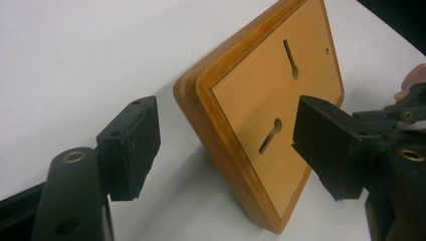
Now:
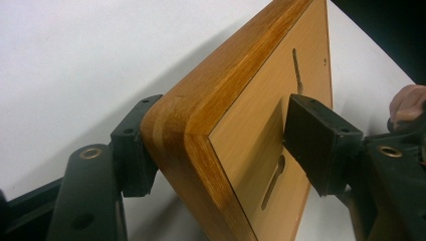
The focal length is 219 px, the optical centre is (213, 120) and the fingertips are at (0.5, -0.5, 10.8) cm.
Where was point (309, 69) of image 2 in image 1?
[306, 56]
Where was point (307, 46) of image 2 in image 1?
[302, 37]
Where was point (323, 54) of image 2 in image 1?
[323, 44]
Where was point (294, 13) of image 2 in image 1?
[283, 13]
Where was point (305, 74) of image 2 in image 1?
[301, 60]
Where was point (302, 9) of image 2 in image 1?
[293, 9]
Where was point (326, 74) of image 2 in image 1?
[329, 62]
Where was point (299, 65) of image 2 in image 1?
[293, 52]
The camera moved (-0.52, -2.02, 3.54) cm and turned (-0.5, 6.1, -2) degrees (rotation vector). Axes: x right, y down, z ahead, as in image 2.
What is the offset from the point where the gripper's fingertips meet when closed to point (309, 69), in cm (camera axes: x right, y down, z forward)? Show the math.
In image 1: (306, 56)
Lens distortion: small
Without the rotation = (306, 56) rotated by (0.5, -6.1, 2) degrees = (282, 59)
Parallax in x = 282 - 309 = -27 px
Pixels from centre = 282 - 213 = 69 px
Depth = (focal length × move right - pixels from centre × move ahead) / parallax = (219 × (-0.52) - 69 × 3.54) / (-27) = (-113.88 - 244.26) / (-27) = -358.14 / (-27) = 13.3 cm
Right of the camera = (x - centre x) × depth / focal length = (309 - 213) × 13.3 / 219 = 5.8 cm
Down from the camera = (y - centre y) × depth / focal length = (69 - 120) × 13.3 / 219 = -3.1 cm
Offset = (right, down, depth) - fingertips = (5.8, -3.1, 13.3) - (0.5, -0.5, 10.8) = (5.3, -2.6, 2.5) cm
Between the fingers? no
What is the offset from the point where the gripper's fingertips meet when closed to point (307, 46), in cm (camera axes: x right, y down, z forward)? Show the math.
In image 1: (302, 37)
Lens distortion: small
Without the rotation = (302, 37) rotated by (0.5, -6.1, 2) degrees = (279, 41)
Parallax in x = 279 - 307 = -28 px
Pixels from centre = 279 - 213 = 66 px
Depth = (focal length × move right - pixels from centre × move ahead) / parallax = (219 × (-0.52) - 66 × 3.54) / (-28) = (-113.88 - 233.64) / (-28) = -347.52 / (-28) = 12.4 cm
Right of the camera = (x - centre x) × depth / focal length = (307 - 213) × 12.4 / 219 = 5.3 cm
Down from the camera = (y - centre y) × depth / focal length = (46 - 120) × 12.4 / 219 = -4.2 cm
Offset = (right, down, depth) - fingertips = (5.3, -4.2, 12.4) - (0.5, -0.5, 10.8) = (4.8, -3.7, 1.6) cm
Between the fingers? no
